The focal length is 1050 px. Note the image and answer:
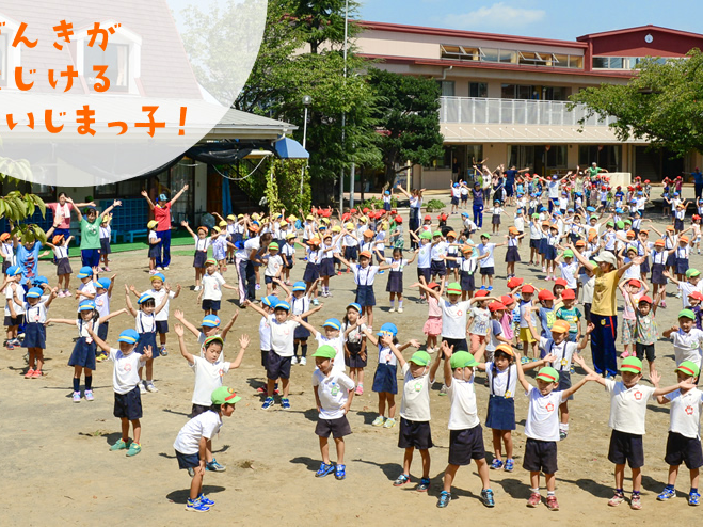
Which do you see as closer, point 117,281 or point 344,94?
point 117,281

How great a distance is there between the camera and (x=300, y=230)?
28.5 metres

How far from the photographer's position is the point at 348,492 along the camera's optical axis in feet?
33.2

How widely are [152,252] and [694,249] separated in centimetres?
1451

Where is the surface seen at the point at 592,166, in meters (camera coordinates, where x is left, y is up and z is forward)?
(-11.53, 4.62, 49.89)

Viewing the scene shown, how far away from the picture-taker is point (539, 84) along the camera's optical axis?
5408 centimetres

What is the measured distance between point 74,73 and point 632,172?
55.0 m

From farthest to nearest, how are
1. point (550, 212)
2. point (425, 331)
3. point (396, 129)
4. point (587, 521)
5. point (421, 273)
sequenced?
point (396, 129), point (550, 212), point (421, 273), point (425, 331), point (587, 521)

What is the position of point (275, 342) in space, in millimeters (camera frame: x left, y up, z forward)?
(952, -1002, 13310)

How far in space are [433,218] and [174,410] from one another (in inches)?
982

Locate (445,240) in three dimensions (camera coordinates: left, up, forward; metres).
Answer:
(-1.86, 0.45, 20.73)

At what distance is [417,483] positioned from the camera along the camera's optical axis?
10.4 metres

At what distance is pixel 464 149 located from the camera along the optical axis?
170ft

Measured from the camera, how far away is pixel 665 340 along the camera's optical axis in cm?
1758

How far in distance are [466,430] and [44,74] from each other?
4.82 metres

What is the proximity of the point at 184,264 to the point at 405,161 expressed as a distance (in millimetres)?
19565

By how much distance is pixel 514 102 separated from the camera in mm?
51144

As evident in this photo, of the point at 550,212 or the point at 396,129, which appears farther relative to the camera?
the point at 396,129

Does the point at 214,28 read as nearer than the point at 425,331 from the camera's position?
No

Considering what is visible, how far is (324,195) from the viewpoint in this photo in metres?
40.4

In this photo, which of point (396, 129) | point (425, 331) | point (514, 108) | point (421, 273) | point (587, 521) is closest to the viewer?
point (587, 521)

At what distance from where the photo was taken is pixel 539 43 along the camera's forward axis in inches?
2245

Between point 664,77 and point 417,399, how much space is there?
3159cm
